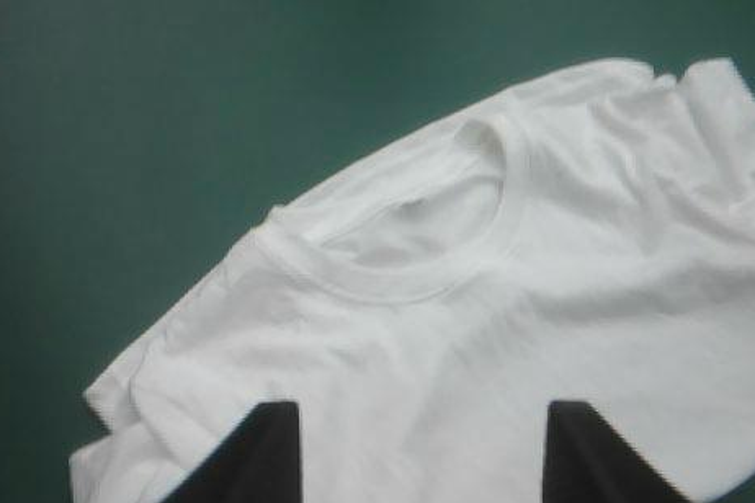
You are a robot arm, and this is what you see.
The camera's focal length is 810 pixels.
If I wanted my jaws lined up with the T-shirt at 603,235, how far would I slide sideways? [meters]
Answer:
right: 0.124 meters
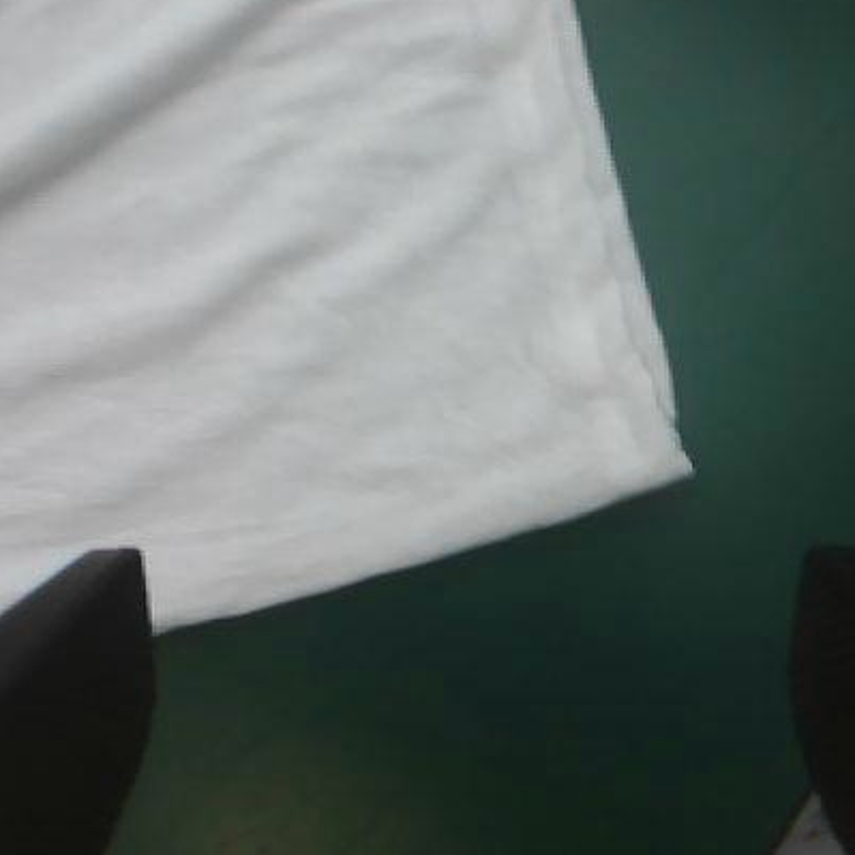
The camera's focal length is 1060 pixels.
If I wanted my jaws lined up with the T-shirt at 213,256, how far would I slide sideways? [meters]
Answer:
left: 0.068 meters
